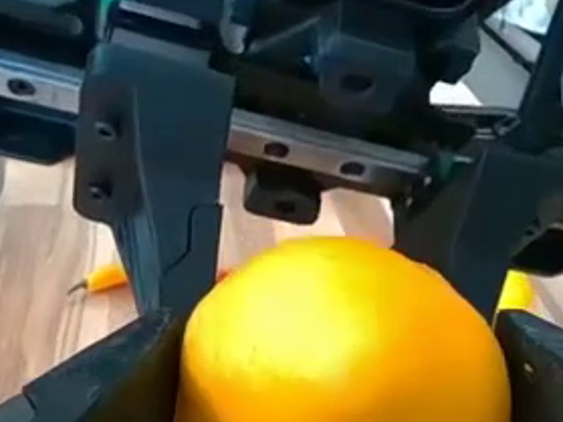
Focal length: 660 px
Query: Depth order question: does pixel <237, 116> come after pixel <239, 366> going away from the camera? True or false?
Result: true
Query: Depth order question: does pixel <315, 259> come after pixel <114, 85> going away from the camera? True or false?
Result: false
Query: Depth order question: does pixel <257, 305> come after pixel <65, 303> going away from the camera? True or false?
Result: false
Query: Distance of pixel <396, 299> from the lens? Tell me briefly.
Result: The distance from the camera to pixel <396, 299> is 87 mm.
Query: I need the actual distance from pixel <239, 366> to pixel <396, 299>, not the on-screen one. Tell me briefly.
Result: Pixel <239, 366> and pixel <396, 299> are 23 mm apart.
